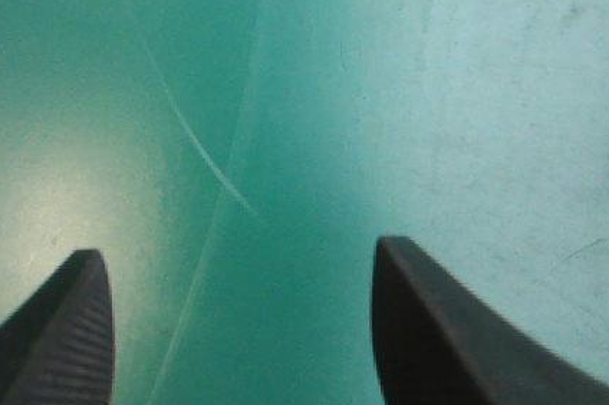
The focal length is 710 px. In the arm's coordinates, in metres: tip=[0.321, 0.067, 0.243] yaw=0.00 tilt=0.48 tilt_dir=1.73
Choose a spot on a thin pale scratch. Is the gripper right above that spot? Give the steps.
Thin pale scratch: at (200, 148)
Spot straight below the gripper: (273, 233)
Error right in the picture ≈ -0.030 m
Error up in the picture ≈ 0.036 m
Picture right, in the arm's axes = (cos(yaw), sin(yaw)) = (cos(0.00), sin(0.00)) = (1.000, 0.000)
Picture up, in the arm's axes = (-sin(yaw), cos(yaw)) = (0.000, 1.000)
Move = error right × picture right + error up × picture up = -0.030 × (1.000, 0.000) + 0.036 × (0.000, 1.000) = (-0.030, 0.036) m
Goal = tip + move = (0.321, 0.067) + (-0.030, 0.036) = (0.291, 0.103) m
Length of the move = √((-0.030)² + 0.036²) = 0.047 m
Lined up (within 0.02 m)? 0.047 ≥ 0.02, so no
